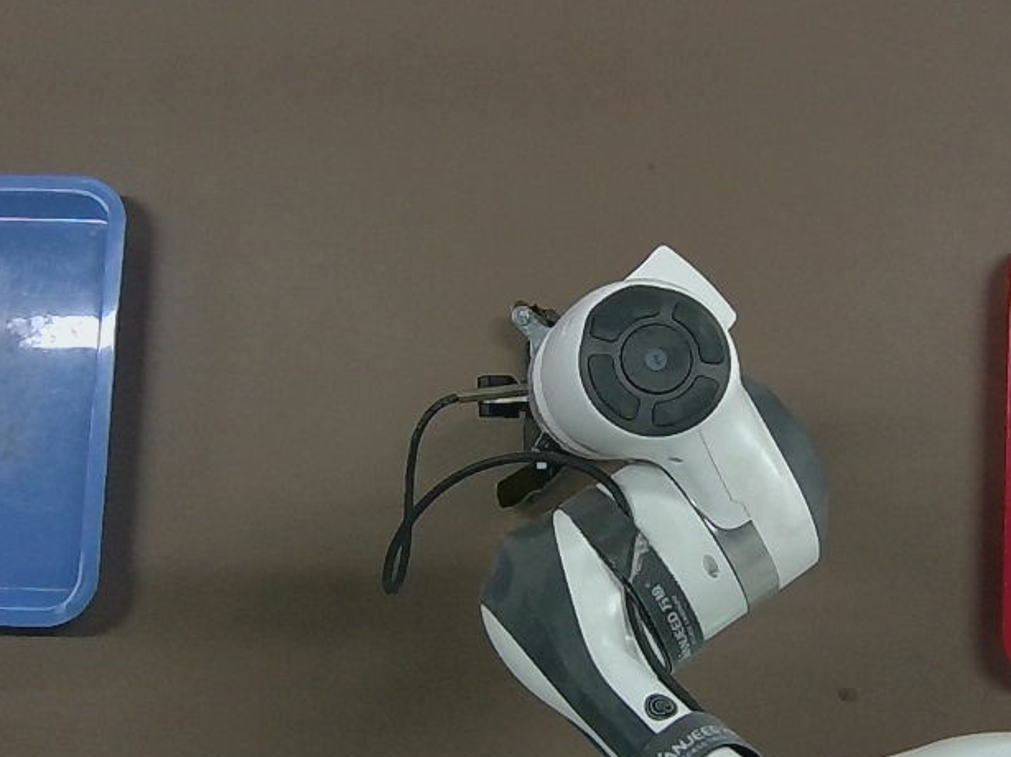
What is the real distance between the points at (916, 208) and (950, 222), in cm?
2.9
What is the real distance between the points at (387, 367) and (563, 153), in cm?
21.5
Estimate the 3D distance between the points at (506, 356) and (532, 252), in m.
0.08
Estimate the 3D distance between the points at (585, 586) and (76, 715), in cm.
50.7
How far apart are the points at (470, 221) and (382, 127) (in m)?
0.10
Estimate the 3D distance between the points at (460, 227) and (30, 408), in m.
0.35
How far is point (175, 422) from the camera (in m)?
0.85
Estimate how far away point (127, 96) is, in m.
0.88
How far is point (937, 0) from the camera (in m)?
0.89
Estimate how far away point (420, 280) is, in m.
0.87
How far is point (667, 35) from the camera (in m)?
0.89
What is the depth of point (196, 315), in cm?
86.5
